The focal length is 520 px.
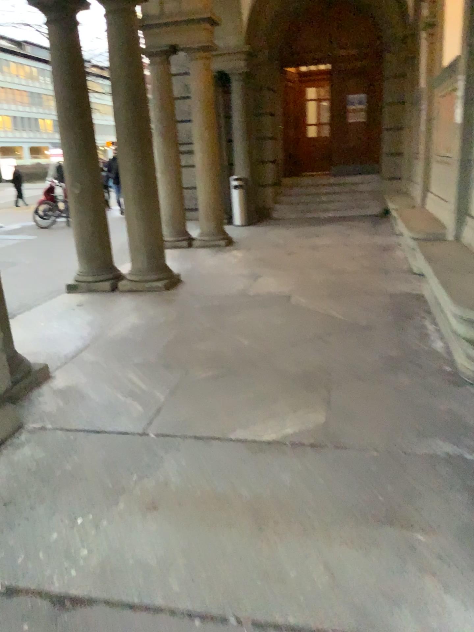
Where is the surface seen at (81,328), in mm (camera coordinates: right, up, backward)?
(-1372, -171, -4652)

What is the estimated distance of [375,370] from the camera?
3.43 meters

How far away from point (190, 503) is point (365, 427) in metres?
1.04

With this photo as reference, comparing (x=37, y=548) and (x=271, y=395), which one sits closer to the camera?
(x=37, y=548)

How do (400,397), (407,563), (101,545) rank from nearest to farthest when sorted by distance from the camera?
(407,563) < (101,545) < (400,397)

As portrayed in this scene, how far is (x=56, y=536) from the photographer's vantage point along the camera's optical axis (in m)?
2.13

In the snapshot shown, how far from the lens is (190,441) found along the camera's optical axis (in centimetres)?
275

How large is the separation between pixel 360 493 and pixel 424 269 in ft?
7.57

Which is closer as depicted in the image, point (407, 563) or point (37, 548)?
point (407, 563)

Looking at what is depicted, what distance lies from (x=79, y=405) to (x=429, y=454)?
2025mm

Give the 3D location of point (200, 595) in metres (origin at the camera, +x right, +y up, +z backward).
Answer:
(-0.12, -0.99, -1.81)

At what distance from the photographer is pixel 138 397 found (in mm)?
3275

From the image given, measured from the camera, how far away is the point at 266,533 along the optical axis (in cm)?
208

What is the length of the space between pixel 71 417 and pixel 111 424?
0.28 m

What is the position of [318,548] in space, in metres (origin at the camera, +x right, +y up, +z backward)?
(0.31, -0.91, -1.99)

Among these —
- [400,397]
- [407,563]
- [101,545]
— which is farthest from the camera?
[400,397]

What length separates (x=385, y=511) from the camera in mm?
2158

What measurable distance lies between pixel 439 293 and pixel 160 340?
7.00 feet

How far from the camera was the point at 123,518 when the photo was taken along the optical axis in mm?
2211

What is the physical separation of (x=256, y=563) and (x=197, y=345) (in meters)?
2.27

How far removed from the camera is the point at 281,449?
2635 mm

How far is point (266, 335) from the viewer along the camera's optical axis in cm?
418
